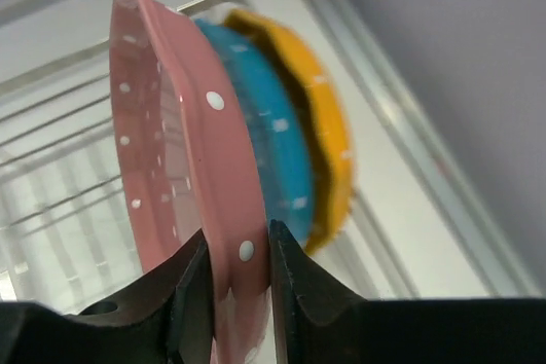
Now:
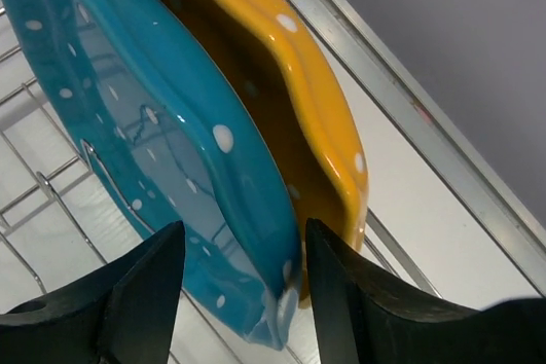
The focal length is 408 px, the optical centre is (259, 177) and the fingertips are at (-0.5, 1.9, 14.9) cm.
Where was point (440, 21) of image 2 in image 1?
[462, 101]
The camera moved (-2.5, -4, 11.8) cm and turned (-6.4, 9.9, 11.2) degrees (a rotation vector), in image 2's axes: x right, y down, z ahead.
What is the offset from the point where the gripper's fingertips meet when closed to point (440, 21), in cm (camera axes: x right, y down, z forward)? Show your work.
In image 1: (462, 101)
Lens distortion: small
Corrected for the turn = (462, 101) rotated by (6.4, -9.9, -11.2) degrees = (364, 29)
Parallax in x = 364 − 440 = -76 px
Pixels from centre = 364 − 259 = 105 px
Depth = (focal length × move right − pixels from centre × move ahead) / parallax = (408 × (-2.5) − 105 × 11.8) / (-76) = (-1020 − 1239) / (-76) = -2259 / (-76) = 29.7 cm
Right of the camera ≈ 13.4 cm
Down from the camera ≈ -11.5 cm
From the fingertips = (right, down, depth) − fingertips = (13.4, -11.5, 29.7) − (-0.5, 1.9, 14.9) = (13.9, -13.4, 14.8) cm
Would the fingertips close on that exact spot? no
